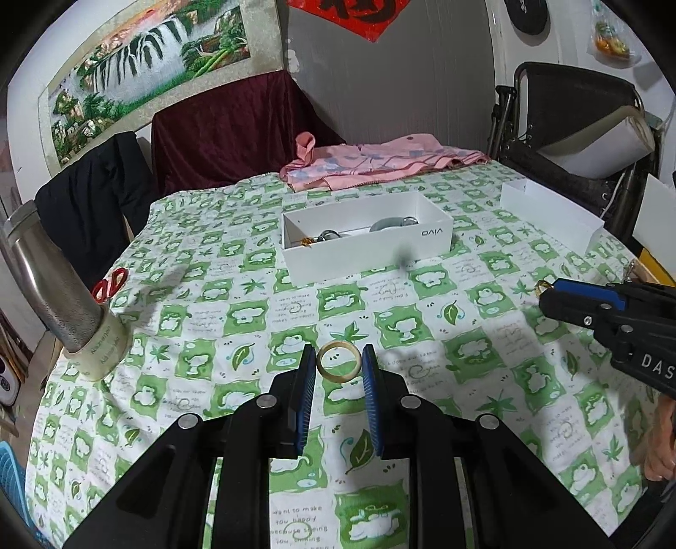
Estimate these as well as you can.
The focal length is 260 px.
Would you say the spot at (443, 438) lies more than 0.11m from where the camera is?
no
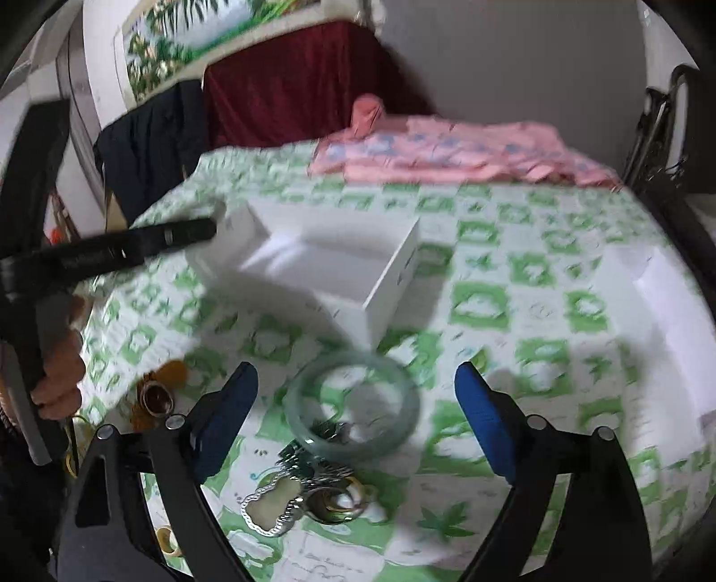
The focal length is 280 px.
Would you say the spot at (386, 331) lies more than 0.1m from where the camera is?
yes
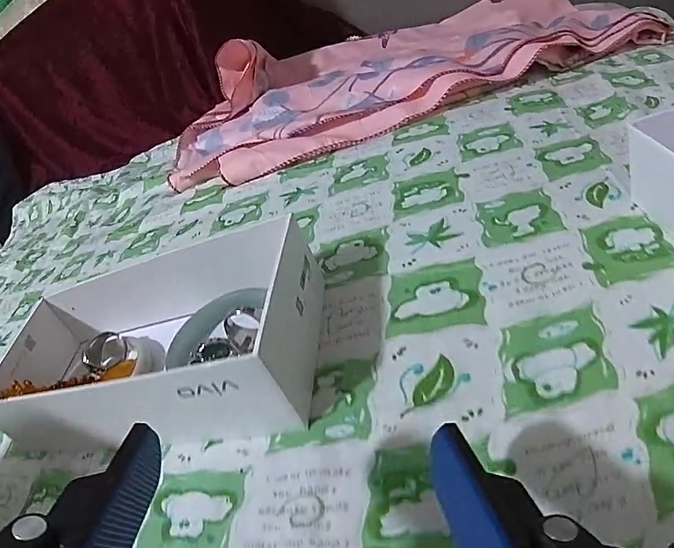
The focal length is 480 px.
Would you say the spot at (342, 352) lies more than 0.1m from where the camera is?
yes
